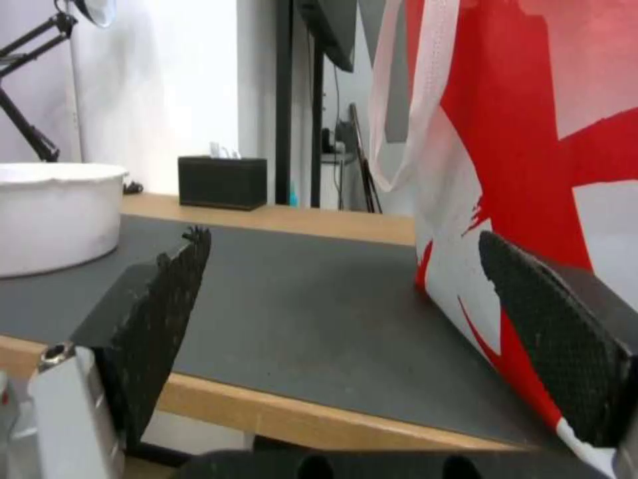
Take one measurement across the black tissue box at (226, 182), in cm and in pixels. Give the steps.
Physical size: about 22.7 cm
Edges: (179, 180), (266, 185)
Apparent size = sqrt((266 - 179)^2 + (185 - 180)^2) = 87 px
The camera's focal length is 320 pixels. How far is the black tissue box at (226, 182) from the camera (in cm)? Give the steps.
Depth = focal length * physical size / apparent size = 320 * 22.7 / 87 = 83.5 cm
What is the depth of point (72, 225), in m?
0.419
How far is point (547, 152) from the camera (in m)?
0.187
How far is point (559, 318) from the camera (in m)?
0.085
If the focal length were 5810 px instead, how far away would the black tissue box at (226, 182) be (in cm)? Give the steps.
Depth = focal length * physical size / apparent size = 5810 * 22.7 / 87 = 1515.9 cm
